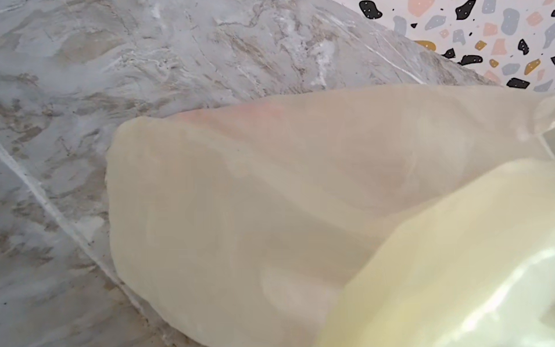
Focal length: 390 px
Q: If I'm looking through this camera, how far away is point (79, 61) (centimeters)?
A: Point (79, 61) appears at a camera distance of 36.1 centimeters.
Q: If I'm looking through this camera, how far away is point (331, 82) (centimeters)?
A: Point (331, 82) appears at a camera distance of 49.9 centimeters.
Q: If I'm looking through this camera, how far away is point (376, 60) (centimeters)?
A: Point (376, 60) appears at a camera distance of 57.4 centimeters.
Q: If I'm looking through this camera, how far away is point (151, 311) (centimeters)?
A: Point (151, 311) appears at a camera distance of 29.0 centimeters.
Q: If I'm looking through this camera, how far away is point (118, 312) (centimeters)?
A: Point (118, 312) appears at a camera distance of 28.2 centimeters.
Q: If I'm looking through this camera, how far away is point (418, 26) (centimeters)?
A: Point (418, 26) appears at a camera distance of 67.8 centimeters.
